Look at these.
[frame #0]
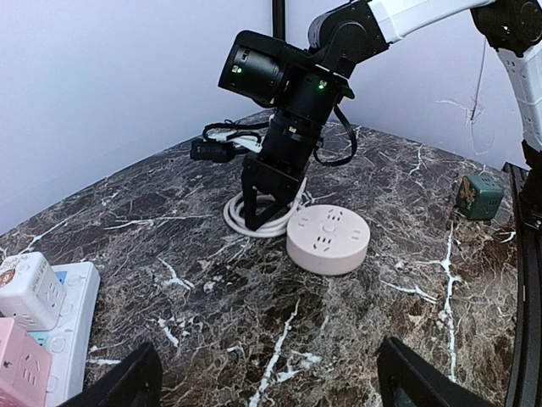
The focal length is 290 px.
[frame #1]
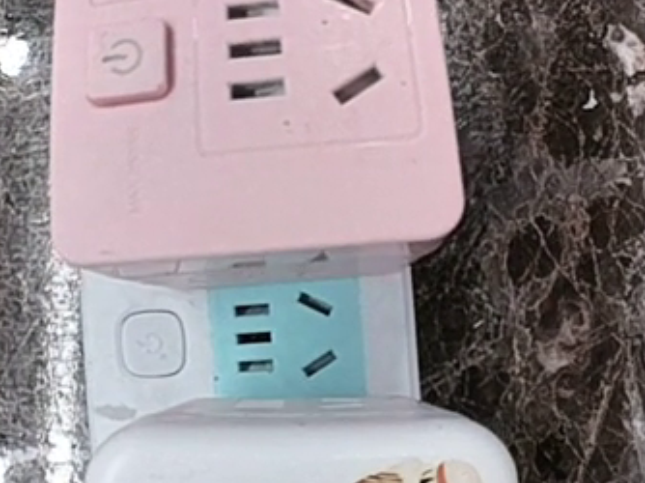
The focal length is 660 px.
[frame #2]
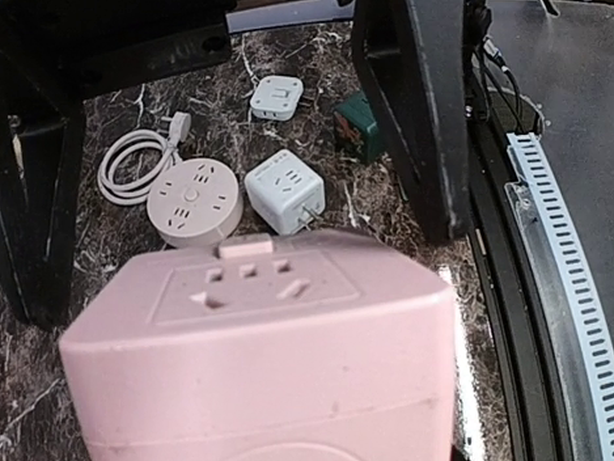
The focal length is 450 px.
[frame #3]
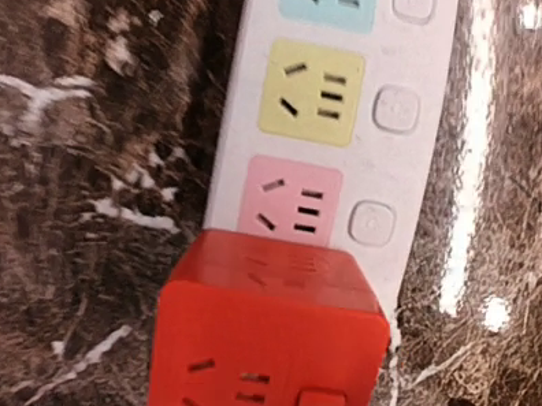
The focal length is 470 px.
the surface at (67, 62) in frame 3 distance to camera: 19 centimetres
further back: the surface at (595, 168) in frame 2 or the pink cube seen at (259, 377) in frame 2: The surface at (595, 168) in frame 2
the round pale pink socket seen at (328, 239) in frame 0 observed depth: 31 centimetres
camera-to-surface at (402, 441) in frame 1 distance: 8 centimetres
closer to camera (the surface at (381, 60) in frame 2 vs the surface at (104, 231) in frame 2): The surface at (381, 60) in frame 2
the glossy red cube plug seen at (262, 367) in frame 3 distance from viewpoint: 11 centimetres
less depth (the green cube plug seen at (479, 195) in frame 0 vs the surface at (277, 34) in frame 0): The green cube plug seen at (479, 195) in frame 0
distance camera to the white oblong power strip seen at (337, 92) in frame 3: 16 centimetres
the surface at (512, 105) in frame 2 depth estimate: 53 centimetres
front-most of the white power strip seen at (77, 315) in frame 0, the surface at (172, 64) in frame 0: The white power strip seen at (77, 315) in frame 0
